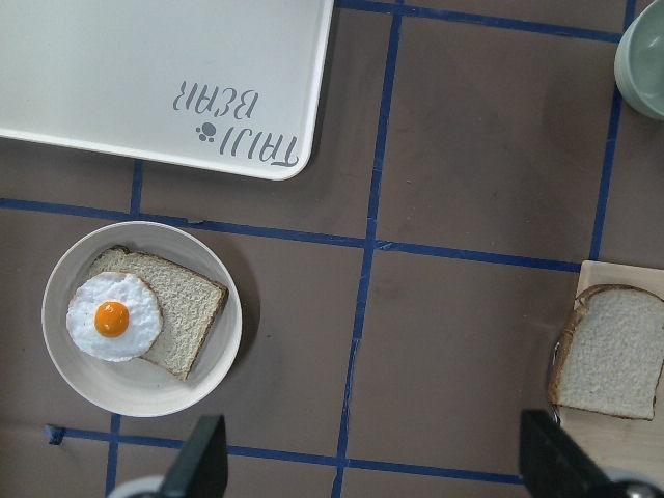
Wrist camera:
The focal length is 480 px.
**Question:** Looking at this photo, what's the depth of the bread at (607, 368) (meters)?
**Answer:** Approximately 0.503 m.

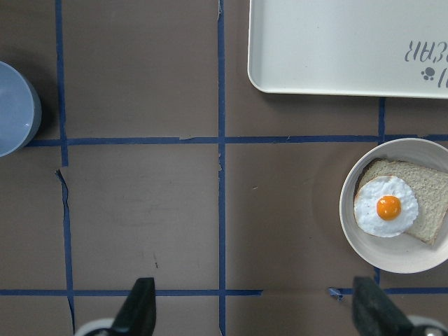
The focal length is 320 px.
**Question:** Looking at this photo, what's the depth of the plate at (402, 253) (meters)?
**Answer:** Approximately 0.499 m.

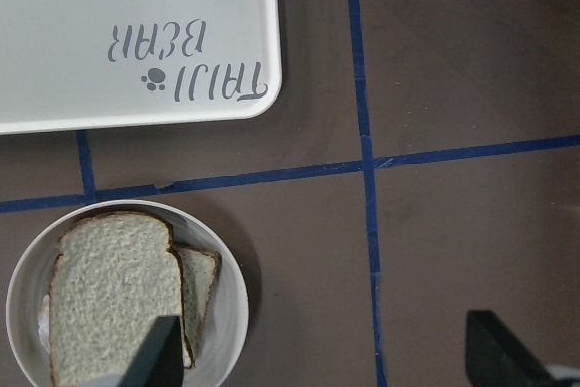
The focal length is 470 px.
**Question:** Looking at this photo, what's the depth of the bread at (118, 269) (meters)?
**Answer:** Approximately 0.382 m.

